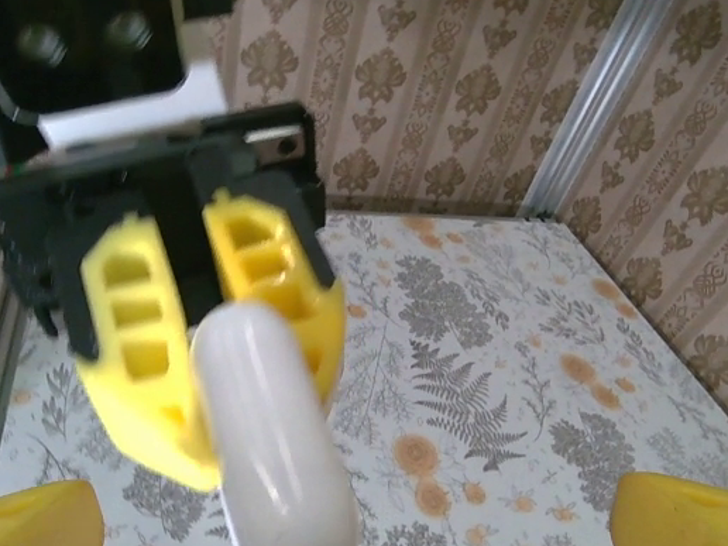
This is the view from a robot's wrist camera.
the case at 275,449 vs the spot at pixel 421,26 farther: The spot at pixel 421,26
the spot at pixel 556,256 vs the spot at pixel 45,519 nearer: The spot at pixel 45,519
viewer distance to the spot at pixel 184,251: 17.1 cm
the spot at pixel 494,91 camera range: 76.9 cm
